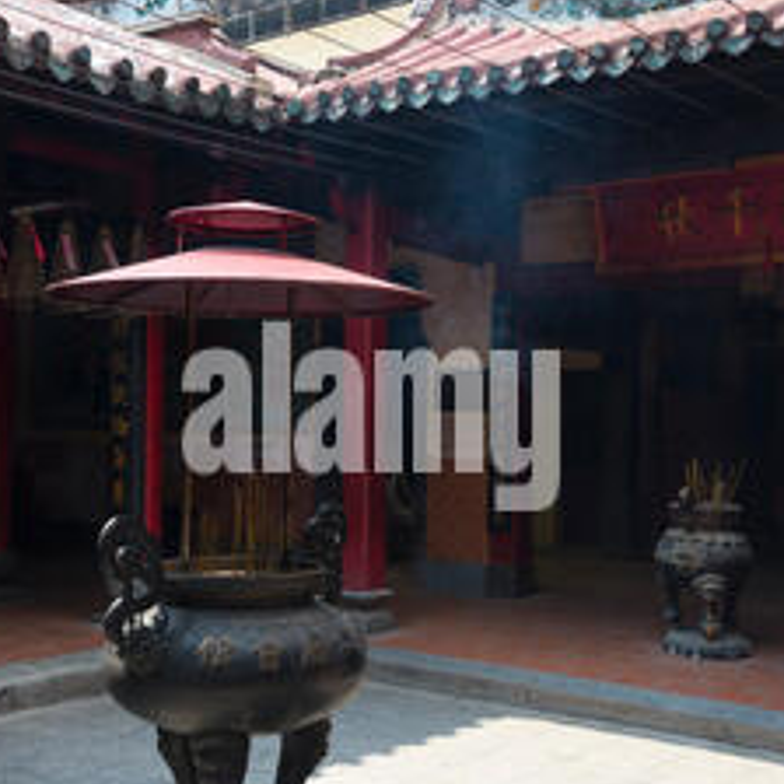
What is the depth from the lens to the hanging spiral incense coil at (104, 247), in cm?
691.8
